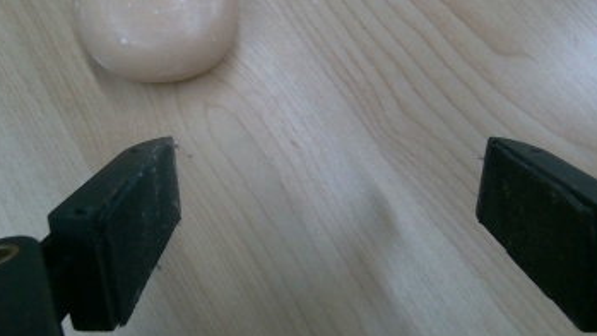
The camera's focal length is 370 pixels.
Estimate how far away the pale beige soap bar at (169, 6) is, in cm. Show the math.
True size ≈ 5.4 cm
Endpoints: (74, 6), (236, 6)
Size in pixels = 236 − 74 = 162 px
Depth = focal length × true size ÷ size in pixels = 370 × 5.4 ÷ 162 = 12.3 cm
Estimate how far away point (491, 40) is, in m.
0.162
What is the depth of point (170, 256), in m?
0.123
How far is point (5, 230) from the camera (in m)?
0.121
